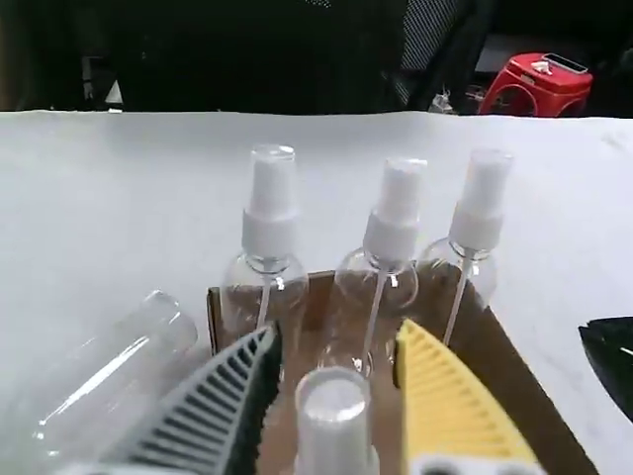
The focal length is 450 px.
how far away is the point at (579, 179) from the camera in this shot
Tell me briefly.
Roughly 0.475 m.
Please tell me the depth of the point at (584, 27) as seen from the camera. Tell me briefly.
That's 1.854 m.
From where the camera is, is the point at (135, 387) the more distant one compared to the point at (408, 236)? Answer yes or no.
Yes
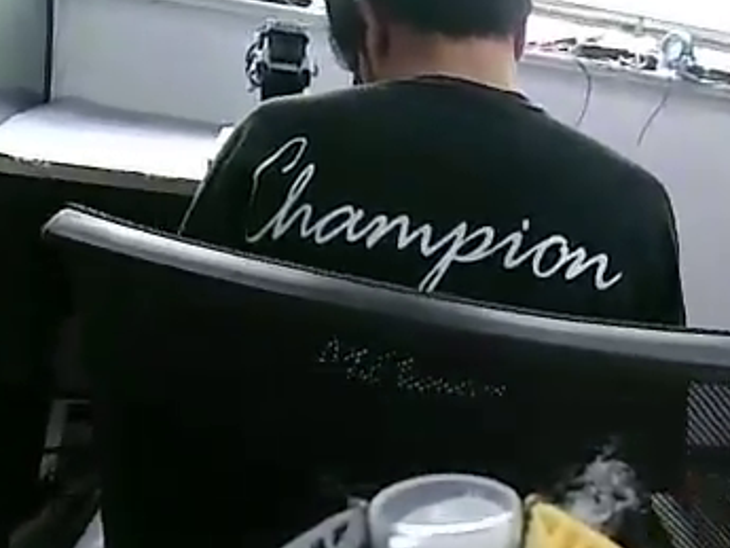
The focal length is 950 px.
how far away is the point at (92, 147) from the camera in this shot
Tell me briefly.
Roughly 1.567 m.
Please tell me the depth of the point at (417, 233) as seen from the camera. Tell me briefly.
That's 0.719 m.
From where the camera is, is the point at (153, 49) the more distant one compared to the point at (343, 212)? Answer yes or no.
Yes
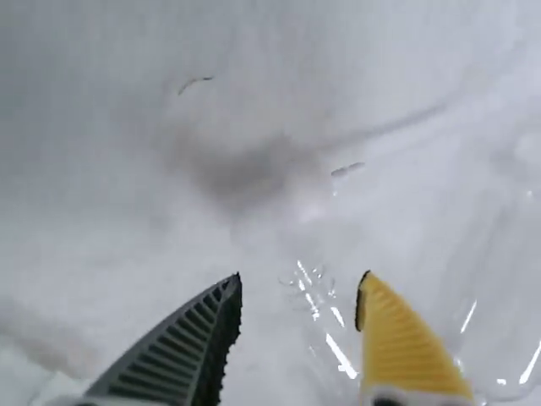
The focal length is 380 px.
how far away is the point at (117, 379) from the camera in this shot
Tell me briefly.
Roughly 0.079 m.
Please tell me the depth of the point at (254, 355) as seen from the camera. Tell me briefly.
That's 0.175 m.
